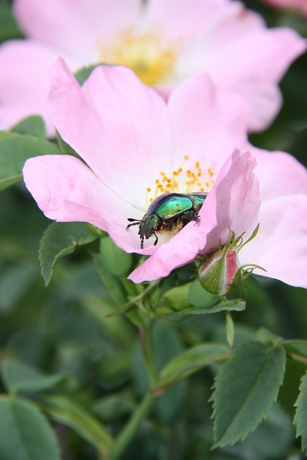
Length of the pink petal at (113,126)?
Approx. 32 millimeters

The green beetle — depth?
Approx. 195 millimeters

Determine whether the green beetle is narrower than 20 millimeters. Reply YES or NO.
YES

What's the distance from my viewpoint to the pink petal at (113,126)?
Approx. 213 millimeters

